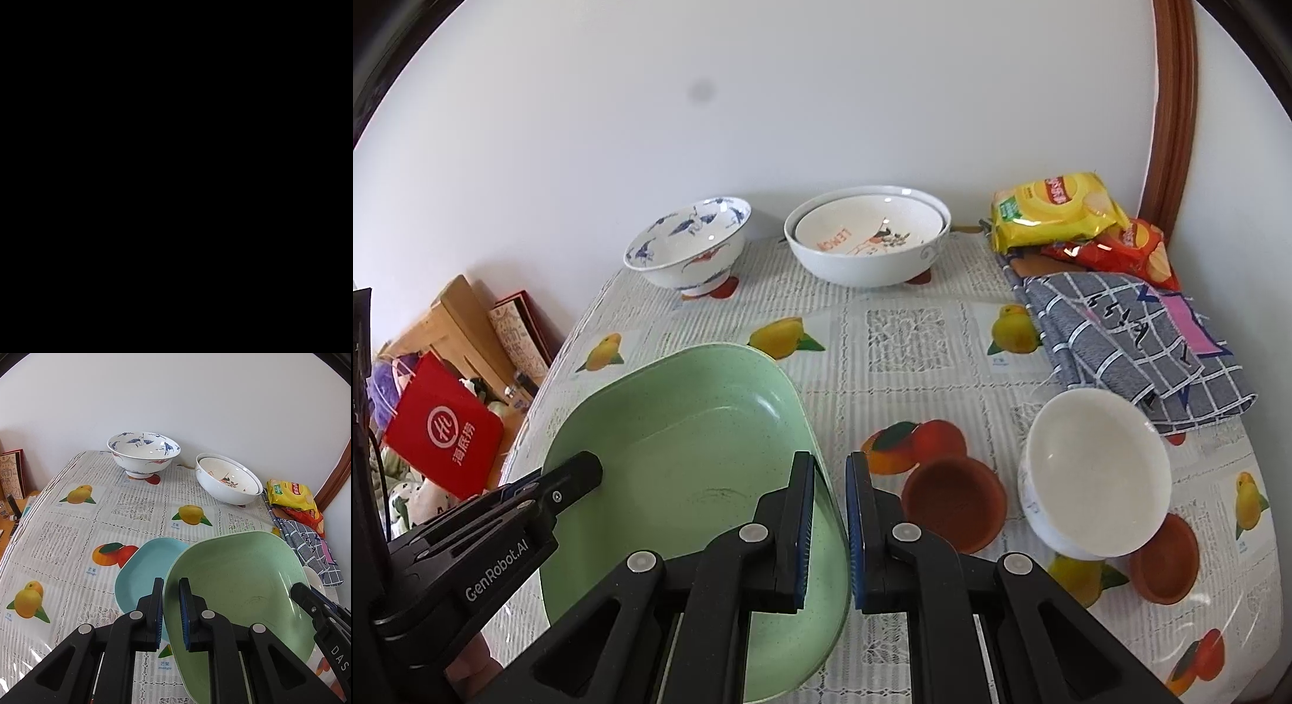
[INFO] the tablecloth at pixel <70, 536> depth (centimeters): 24.8
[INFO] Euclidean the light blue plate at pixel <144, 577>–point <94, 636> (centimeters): 16.9
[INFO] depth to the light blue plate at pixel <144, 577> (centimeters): 22.7
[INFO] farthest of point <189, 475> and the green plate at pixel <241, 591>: point <189, 475>
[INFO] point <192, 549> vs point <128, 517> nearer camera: point <192, 549>
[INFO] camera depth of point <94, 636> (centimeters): 5.9
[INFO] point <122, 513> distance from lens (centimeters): 30.8
